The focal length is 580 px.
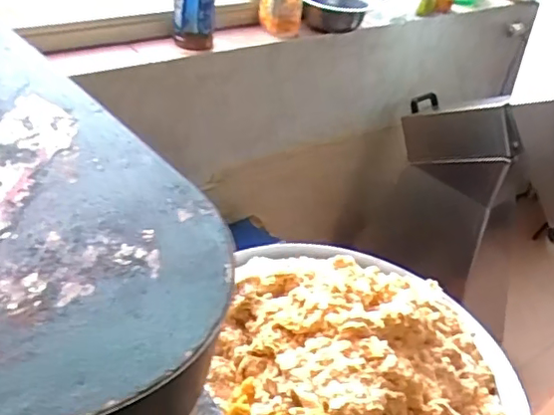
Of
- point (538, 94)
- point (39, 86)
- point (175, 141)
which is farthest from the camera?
point (175, 141)

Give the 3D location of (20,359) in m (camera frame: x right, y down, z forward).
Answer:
(-0.129, 0.077, 0.285)

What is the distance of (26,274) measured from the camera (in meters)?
0.336

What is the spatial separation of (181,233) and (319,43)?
1.056 metres

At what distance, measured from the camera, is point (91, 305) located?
1.070 feet

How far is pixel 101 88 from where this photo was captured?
3.874 ft

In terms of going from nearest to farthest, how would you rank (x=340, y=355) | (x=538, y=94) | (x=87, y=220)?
1. (x=87, y=220)
2. (x=340, y=355)
3. (x=538, y=94)

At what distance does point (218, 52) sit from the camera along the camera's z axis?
127.5 cm

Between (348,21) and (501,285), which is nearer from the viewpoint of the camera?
(348,21)

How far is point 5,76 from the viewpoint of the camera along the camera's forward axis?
542 mm

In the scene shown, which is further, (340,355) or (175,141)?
(175,141)

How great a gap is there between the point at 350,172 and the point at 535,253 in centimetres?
99.8

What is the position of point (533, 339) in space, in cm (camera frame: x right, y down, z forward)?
(90.3, 46.7, 207.2)

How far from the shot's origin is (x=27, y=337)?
298 millimetres

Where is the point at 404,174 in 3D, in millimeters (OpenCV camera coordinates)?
(370, -96, 1701)

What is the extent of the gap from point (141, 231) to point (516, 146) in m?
1.150

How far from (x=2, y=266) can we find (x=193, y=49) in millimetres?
1020

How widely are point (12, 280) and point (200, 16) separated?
1.016 metres

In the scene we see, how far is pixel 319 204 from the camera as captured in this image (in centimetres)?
161.2

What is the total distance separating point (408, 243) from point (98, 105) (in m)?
1.463

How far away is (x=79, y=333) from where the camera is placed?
1.010 ft

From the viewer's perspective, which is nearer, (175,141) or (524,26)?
(175,141)

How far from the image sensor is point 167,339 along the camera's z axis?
316 mm
